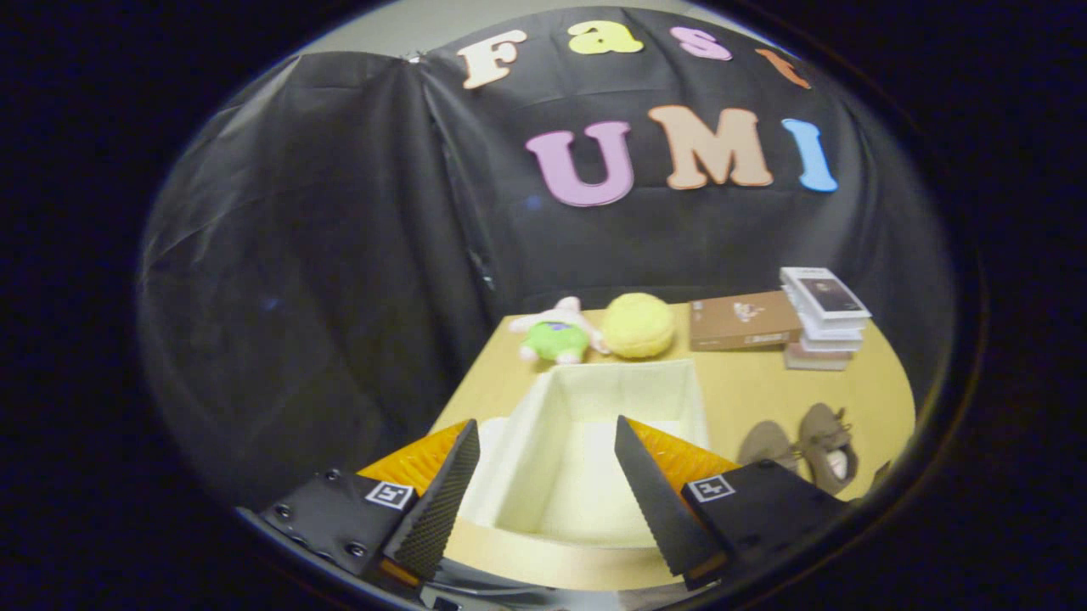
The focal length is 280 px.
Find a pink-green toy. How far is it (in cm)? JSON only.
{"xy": [560, 332], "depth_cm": 58.9}
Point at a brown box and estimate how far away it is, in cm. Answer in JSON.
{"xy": [745, 321], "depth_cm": 51.6}
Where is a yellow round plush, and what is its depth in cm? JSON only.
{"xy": [639, 319], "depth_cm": 55.9}
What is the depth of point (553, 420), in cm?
36.6
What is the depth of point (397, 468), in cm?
8.3
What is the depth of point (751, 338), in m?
0.477
